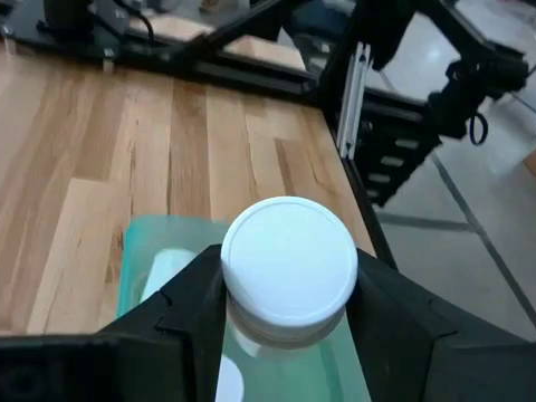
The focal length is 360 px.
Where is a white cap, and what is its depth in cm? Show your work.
Pixel: (288, 255)
Endpoints: (289, 197), (289, 347)
Apparent size = 347 − 197 = 150 px
Physical size ≈ 4.0 cm
Distance = focal length × physical size / apparent size = 360 × 4.0 / 150 = 9.6 cm
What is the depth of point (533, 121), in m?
3.66
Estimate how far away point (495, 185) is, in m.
2.58
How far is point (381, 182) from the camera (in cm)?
70.4
